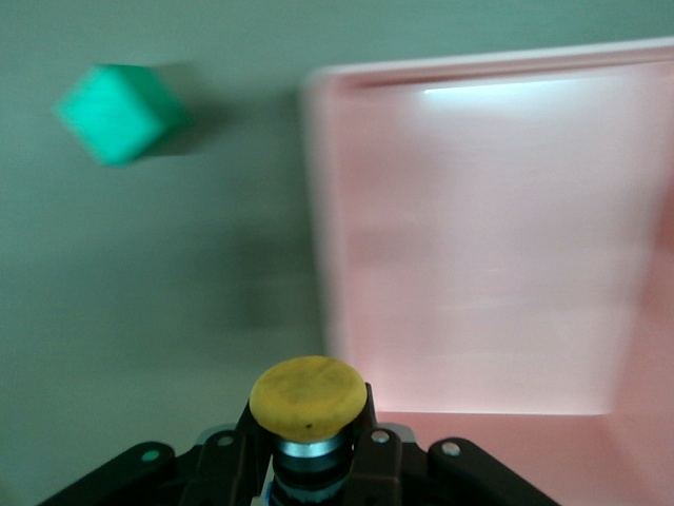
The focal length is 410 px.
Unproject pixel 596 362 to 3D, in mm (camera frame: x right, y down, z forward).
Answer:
(226, 94, 355)

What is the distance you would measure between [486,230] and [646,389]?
18.2cm

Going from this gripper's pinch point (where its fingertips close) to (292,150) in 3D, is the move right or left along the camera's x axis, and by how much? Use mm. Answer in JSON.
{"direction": "left", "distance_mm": 25}

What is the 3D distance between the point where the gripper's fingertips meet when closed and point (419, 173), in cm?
20.2

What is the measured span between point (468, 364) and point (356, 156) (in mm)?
212

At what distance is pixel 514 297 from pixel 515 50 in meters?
0.189

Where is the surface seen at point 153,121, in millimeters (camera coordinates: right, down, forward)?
(-123, -88, 268)

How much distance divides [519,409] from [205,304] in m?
0.312

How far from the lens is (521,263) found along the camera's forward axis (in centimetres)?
32.7

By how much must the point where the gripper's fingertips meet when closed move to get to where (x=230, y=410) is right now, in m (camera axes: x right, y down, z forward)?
(-0.104, 0.104, 0.263)

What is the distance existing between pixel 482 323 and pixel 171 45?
1.082 ft

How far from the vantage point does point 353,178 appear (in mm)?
316

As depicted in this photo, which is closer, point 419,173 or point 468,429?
point 419,173

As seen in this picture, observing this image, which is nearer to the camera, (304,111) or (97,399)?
(304,111)

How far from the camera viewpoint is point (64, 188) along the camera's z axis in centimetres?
34.8

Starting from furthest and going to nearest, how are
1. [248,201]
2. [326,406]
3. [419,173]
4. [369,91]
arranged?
1. [248,201]
2. [419,173]
3. [369,91]
4. [326,406]

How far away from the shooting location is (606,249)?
1.033ft

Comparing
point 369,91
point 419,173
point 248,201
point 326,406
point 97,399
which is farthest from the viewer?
point 97,399

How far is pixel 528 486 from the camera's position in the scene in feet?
0.308

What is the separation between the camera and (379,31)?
272mm

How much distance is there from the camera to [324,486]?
125 mm

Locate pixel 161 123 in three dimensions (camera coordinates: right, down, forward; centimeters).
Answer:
(-12.0, -8.8, 27.2)

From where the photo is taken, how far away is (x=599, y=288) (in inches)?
12.91

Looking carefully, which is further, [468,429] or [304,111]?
[468,429]

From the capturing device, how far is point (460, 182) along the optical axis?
308 mm

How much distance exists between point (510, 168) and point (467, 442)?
9.44 inches

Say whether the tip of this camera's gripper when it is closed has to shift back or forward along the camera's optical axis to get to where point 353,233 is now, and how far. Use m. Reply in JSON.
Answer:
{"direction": "forward", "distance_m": 0.170}
